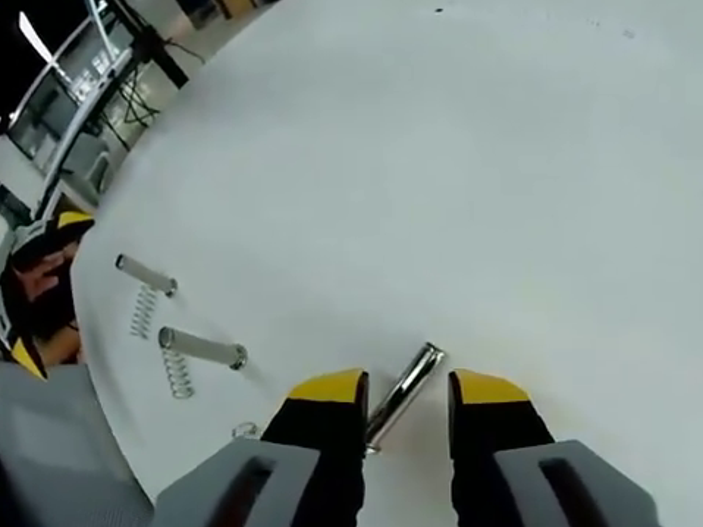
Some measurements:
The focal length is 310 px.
> How far does the surface at column 476, row 87 lie from the point of view of this shot in millimetres? Return JSON.
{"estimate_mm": 191}
> What distance is the surface at column 479, row 99 from the camera at in millimetres? Return JSON.
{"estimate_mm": 185}
> Need the farther of the surface at column 319, row 135 and the surface at column 306, row 375 from the camera. Return JSON.
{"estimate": "surface at column 319, row 135"}
> Going by depth from the camera, is the surface at column 568, row 182 the nearer one relative to the surface at column 448, row 140? Return JSON.
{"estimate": true}
> How distant is the surface at column 448, row 140 from the surface at column 319, row 135 in millimetres? Return JSON.
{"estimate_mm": 104}
> How far is the surface at column 650, row 157 from me, looking through this camera in millimetres? Return JSON.
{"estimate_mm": 117}
